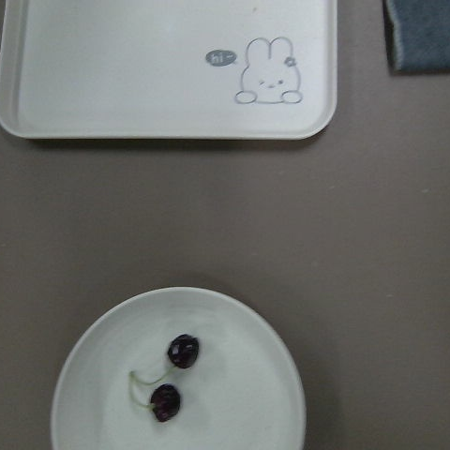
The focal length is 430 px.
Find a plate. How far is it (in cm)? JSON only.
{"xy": [242, 394], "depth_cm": 35.4}
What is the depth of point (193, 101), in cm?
39.1
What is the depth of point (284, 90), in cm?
38.7
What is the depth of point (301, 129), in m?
0.379
